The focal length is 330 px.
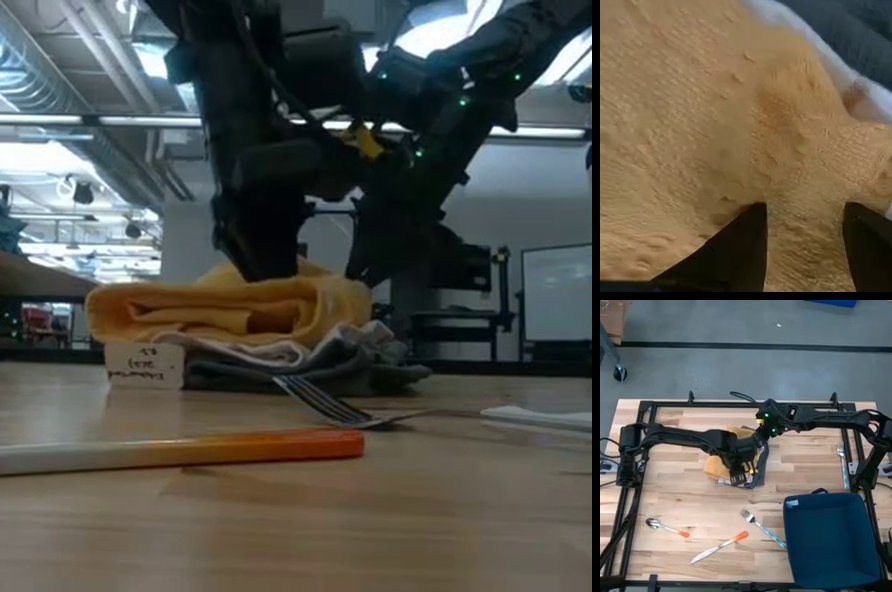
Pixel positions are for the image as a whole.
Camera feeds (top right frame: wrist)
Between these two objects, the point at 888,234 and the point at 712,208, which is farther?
the point at 712,208

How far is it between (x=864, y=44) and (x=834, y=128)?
41 mm

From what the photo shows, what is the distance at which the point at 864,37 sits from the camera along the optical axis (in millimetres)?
123

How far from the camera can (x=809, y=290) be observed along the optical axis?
4.04 inches

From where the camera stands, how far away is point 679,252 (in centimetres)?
10.6

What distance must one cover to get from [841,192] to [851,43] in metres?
0.056

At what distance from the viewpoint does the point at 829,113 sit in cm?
10.3

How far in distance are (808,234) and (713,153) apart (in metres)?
0.040

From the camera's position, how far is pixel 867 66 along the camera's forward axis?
0.121m

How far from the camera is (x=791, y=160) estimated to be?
0.103m

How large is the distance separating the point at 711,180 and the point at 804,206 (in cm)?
3.1

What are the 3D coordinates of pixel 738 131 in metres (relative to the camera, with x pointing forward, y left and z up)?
(0.103, 0.002, 0.004)

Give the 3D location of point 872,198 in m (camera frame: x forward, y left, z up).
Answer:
(0.105, -0.041, -0.017)

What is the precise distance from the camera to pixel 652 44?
99 mm

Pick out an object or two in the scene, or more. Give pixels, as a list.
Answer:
- dark grey towel [885, 27]

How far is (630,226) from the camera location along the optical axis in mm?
104

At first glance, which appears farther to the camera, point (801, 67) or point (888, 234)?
point (801, 67)
